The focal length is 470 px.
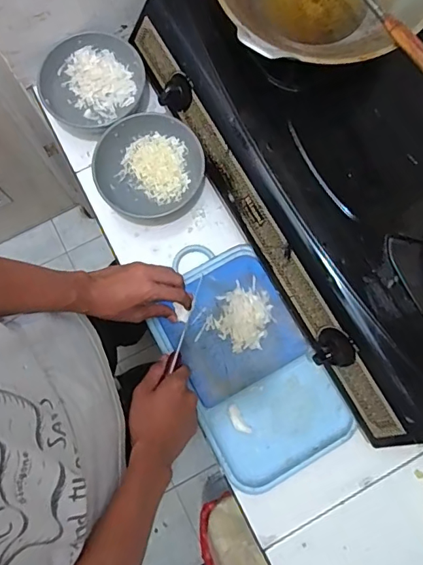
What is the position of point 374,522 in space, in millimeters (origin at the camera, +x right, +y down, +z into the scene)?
(222, 325, 701)

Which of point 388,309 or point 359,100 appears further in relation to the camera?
point 359,100

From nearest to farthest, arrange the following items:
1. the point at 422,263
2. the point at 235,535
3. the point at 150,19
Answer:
the point at 422,263
the point at 150,19
the point at 235,535

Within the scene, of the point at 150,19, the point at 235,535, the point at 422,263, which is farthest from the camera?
the point at 235,535

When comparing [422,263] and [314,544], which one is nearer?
[422,263]

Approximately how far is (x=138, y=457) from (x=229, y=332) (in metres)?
0.216

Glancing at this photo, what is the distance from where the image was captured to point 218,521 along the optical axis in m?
1.105

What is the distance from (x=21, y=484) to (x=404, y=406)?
44.5 cm

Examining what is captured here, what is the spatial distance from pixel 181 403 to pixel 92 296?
173mm

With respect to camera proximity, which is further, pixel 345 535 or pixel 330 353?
pixel 345 535

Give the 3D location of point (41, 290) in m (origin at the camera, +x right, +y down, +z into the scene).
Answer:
(-0.189, 0.008, 0.519)

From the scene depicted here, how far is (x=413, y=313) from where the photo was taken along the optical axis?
61.2 centimetres

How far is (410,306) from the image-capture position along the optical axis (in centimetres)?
61.4

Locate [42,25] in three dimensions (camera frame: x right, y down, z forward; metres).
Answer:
(-0.247, -0.374, 0.643)

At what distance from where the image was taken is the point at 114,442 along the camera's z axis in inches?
21.60

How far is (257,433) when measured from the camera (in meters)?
0.688

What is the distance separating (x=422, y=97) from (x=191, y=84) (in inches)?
12.72

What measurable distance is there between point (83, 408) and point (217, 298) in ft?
0.858

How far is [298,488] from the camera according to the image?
71.5cm

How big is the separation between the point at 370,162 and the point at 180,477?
112.4 cm

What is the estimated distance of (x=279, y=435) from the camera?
694 mm

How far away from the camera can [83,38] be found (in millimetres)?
701

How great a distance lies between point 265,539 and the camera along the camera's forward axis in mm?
688
